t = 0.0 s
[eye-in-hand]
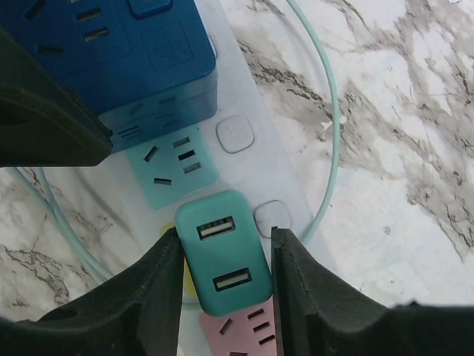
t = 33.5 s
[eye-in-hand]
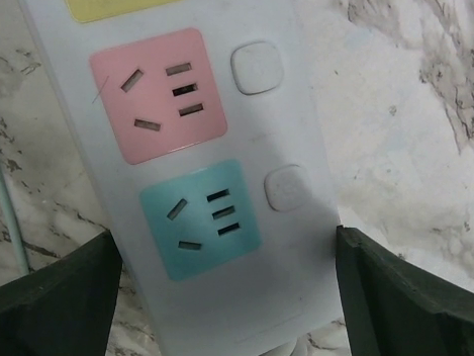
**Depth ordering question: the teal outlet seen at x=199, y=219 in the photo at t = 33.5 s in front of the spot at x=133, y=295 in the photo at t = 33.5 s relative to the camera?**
Yes.

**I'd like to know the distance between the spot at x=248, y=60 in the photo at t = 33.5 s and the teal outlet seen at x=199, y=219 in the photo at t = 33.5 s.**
53 mm.

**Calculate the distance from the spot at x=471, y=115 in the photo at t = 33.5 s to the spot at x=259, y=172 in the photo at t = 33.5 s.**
127 mm.

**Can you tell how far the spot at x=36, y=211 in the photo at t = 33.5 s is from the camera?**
147 mm.

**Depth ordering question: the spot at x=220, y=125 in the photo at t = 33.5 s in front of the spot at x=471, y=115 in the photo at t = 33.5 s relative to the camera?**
Yes.

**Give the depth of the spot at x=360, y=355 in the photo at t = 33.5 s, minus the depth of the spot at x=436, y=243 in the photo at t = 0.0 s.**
-86 mm.

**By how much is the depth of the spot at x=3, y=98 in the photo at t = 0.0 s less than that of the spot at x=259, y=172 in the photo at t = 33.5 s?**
56 mm.

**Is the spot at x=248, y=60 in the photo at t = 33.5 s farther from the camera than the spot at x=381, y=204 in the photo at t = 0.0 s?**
No.

